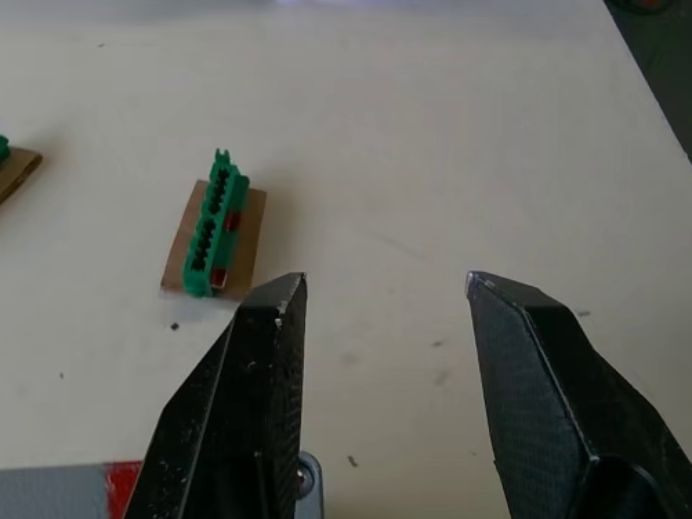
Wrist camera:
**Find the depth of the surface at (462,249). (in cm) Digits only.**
19.5

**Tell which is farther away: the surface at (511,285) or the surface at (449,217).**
surface at (449,217)

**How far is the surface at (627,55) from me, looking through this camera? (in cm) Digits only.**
26.8

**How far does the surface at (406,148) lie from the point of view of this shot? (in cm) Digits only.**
21.8

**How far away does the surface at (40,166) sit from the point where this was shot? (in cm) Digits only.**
19.5

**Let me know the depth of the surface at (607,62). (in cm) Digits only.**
26.2

